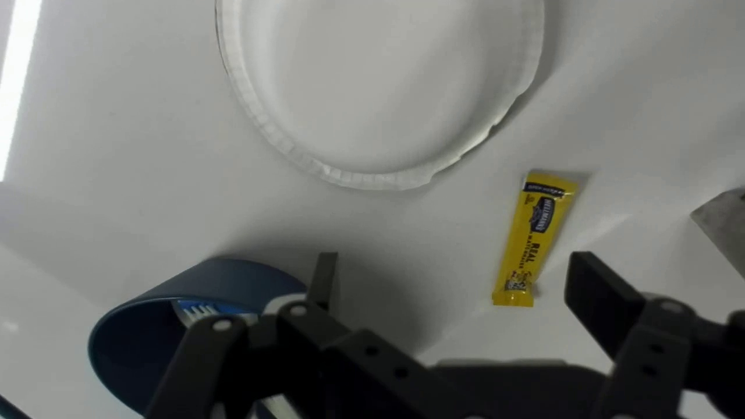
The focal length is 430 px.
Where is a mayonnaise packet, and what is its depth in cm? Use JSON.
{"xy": [532, 245], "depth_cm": 27.5}
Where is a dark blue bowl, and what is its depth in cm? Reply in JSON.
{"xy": [241, 280], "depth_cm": 27.3}
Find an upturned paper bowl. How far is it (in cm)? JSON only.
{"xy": [378, 93], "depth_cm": 18.3}
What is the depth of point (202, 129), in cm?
25.0
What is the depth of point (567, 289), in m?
0.161
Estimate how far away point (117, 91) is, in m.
0.239
